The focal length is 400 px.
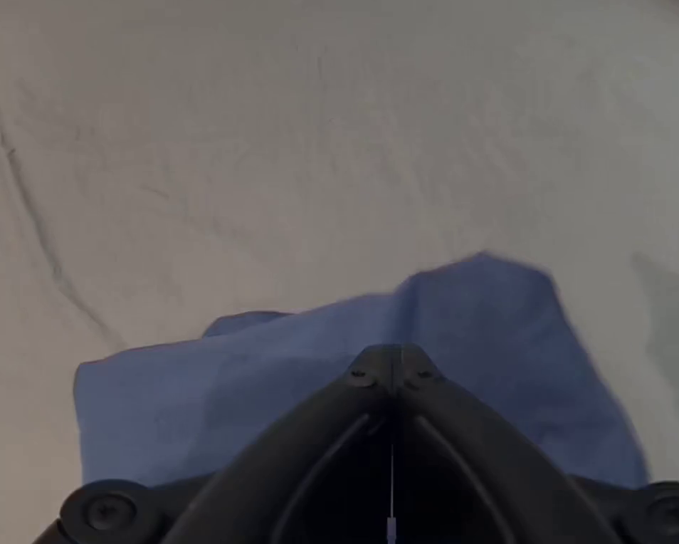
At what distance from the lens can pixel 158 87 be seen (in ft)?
1.10

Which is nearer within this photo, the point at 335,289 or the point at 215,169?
the point at 335,289

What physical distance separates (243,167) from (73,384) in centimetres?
18.5

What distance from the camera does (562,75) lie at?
13.57 inches

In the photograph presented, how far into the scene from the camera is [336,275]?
0.785 feet

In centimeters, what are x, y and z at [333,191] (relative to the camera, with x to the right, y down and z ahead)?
(-0.4, -5.4, 27.1)

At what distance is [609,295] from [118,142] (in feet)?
1.27

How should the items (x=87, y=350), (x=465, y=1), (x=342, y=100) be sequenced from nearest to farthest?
(x=87, y=350)
(x=342, y=100)
(x=465, y=1)

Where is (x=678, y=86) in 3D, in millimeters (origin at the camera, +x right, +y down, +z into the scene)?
(426, -210, 345)

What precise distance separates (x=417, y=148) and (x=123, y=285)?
228 millimetres

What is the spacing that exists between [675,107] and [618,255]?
26.4cm

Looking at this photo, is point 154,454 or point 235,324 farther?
point 235,324

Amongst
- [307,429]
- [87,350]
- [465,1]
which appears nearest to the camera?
[307,429]

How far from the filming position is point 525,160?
0.28 metres

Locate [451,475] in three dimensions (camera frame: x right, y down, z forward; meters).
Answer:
(0.020, 0.040, 0.071)

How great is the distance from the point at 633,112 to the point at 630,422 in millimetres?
314

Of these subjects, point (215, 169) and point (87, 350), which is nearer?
point (87, 350)

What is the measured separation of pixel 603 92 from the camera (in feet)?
1.09

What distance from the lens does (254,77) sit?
13.40 inches

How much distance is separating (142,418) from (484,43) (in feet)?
1.49

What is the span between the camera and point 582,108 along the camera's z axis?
317 millimetres

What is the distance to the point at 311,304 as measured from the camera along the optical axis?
9.07 inches

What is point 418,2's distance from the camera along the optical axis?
42.5cm
